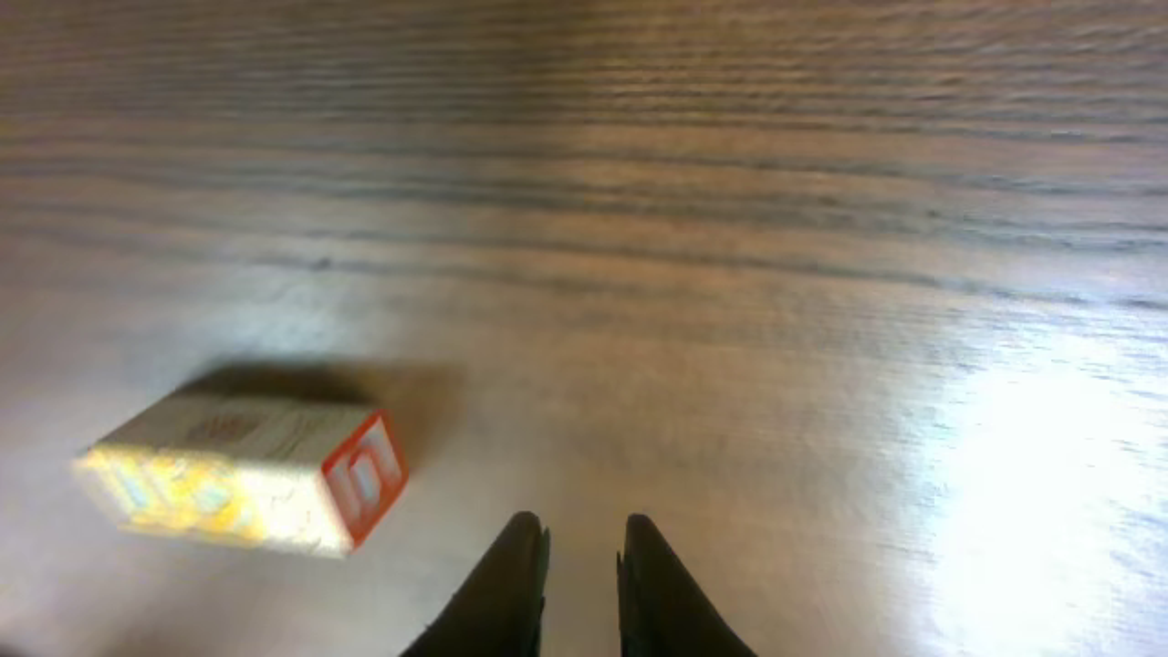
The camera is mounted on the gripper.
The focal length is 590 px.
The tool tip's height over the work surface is 2.2 in.
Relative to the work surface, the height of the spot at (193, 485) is 1.2 in.
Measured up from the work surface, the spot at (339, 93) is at 0.0 in.
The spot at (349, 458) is 0.7 in above the work surface.
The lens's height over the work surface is 4.7 in.
